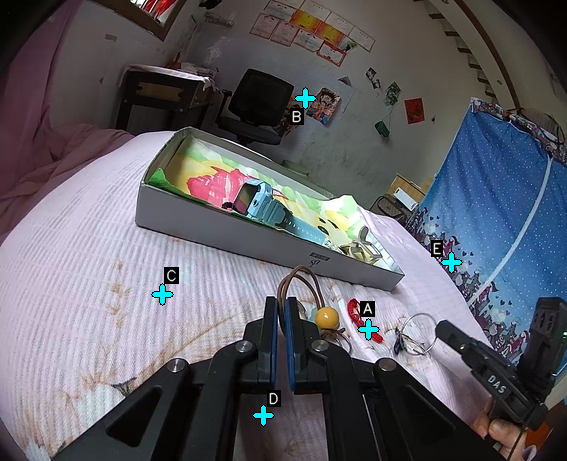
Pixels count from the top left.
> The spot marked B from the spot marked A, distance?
I'd say 220.3 cm.
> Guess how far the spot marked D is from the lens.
Approximately 7.8 cm.
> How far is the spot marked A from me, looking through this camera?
Depth: 19.8 cm.
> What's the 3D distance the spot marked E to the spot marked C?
Close to 138.4 cm.
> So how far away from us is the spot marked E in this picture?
I'd estimate 98.6 cm.
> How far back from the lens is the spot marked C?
It's about 10.9 cm away.
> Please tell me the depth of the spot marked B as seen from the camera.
176.6 cm, roughly.
